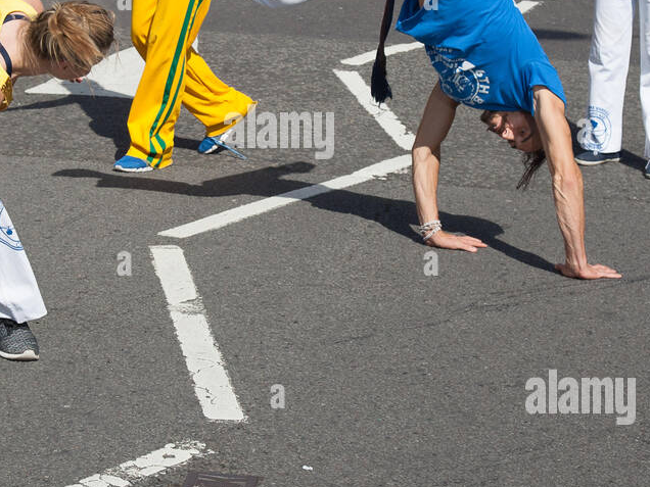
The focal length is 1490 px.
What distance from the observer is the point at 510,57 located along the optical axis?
632 centimetres

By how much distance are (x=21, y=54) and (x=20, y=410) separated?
117cm

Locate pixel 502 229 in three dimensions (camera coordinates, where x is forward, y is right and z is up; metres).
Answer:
(7.09, 0.84, 0.07)

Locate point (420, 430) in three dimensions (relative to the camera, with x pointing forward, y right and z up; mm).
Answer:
(4910, 310, -608)

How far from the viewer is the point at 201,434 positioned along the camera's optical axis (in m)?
4.82

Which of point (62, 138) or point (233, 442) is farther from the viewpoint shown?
point (62, 138)

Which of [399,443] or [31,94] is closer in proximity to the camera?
[399,443]

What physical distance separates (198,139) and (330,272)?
2.33m

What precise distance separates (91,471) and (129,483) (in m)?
0.14

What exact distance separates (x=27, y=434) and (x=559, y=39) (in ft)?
23.1

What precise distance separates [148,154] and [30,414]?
2.94 meters

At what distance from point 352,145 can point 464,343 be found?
284cm

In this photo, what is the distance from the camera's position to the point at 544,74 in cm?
633

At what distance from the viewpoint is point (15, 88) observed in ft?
29.8

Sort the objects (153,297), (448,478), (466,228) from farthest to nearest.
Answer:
(466,228), (153,297), (448,478)

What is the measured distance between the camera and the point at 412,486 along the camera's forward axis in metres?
4.53

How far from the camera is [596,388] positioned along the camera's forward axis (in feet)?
17.4

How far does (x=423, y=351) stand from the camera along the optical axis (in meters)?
5.54

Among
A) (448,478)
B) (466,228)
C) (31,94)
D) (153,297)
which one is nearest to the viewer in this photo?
(448,478)

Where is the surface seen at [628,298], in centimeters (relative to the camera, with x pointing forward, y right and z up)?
(620, 124, -23)

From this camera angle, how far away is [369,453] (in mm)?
4730

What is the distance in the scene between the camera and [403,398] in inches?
202
